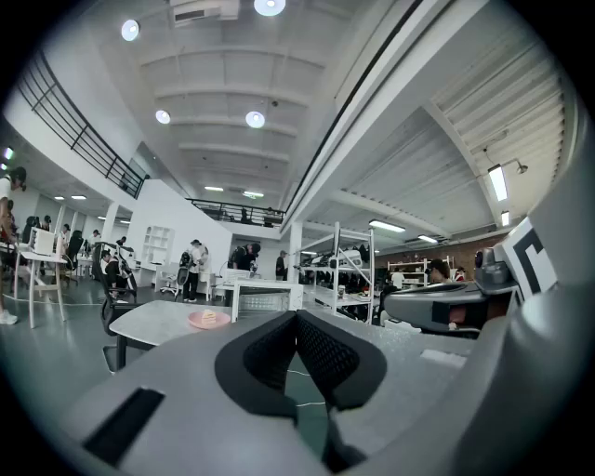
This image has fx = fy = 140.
dist the oven at column 263, row 300 to the point at column 334, row 147: 6.3 ft
camera proximity the point at column 291, row 223 vs the pink plate at column 197, row 320: the pink plate at column 197, row 320
estimated 3D distance, the point at column 350, row 284 to the pink plate at column 197, row 320: 6.7 ft
the oven at column 263, row 300 camera depth: 3.2 ft
the point at column 368, row 119 z-depth: 3.3 ft
range the point at column 291, row 223 to the point at column 169, row 272: 12.6 ft
